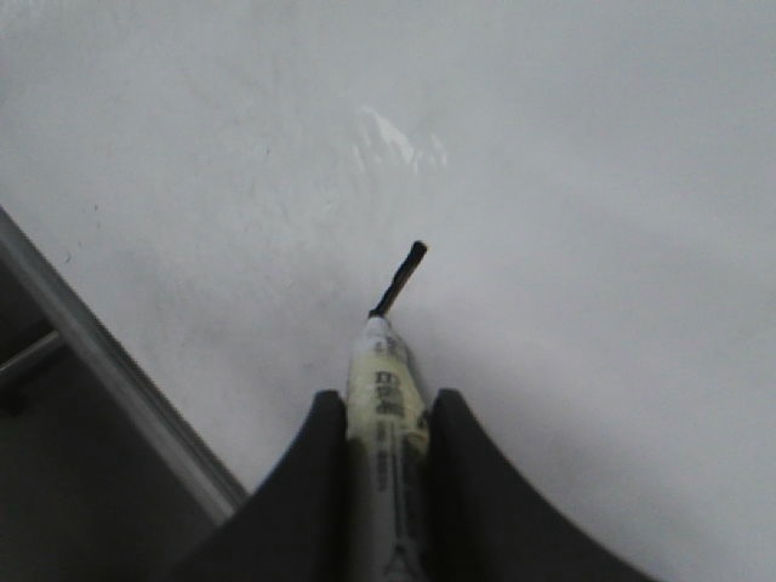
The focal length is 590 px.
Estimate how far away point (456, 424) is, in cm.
9.9
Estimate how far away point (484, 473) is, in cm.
8.4
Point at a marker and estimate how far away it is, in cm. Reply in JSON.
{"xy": [386, 411], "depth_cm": 10.2}
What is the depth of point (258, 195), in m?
0.214
